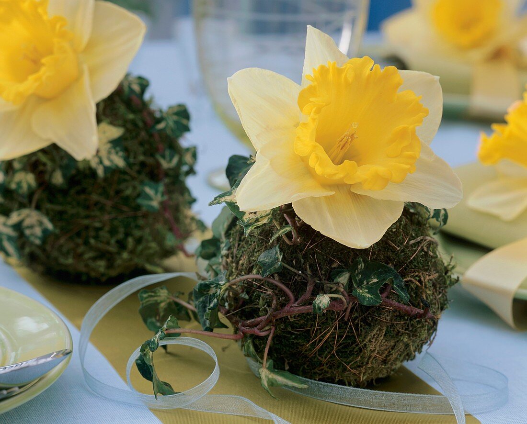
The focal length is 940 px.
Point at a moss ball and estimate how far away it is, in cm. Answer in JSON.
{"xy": [331, 329], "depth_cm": 36.8}
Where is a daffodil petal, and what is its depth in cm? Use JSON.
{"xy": [422, 184], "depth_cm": 36.9}
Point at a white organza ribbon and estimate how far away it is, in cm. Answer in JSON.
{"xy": [240, 405], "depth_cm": 37.5}
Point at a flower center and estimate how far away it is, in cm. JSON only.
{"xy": [359, 125], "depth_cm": 36.9}
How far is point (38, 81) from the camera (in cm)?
42.3
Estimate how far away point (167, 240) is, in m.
0.467
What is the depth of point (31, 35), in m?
0.433
